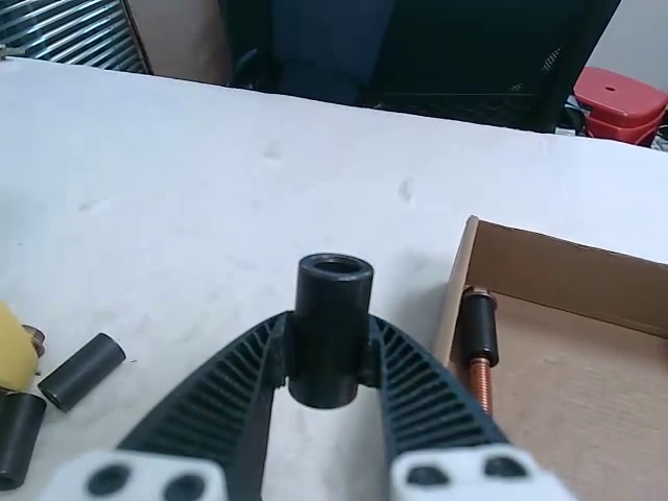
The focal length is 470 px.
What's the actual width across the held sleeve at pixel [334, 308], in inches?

0.9 inches.

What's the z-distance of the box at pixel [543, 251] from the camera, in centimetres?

25.1 centimetres.

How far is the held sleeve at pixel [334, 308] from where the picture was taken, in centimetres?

12.0 centimetres.

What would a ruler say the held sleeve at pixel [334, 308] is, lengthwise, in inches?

1.7 inches.

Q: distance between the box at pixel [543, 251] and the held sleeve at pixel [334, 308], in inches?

6.7 inches.

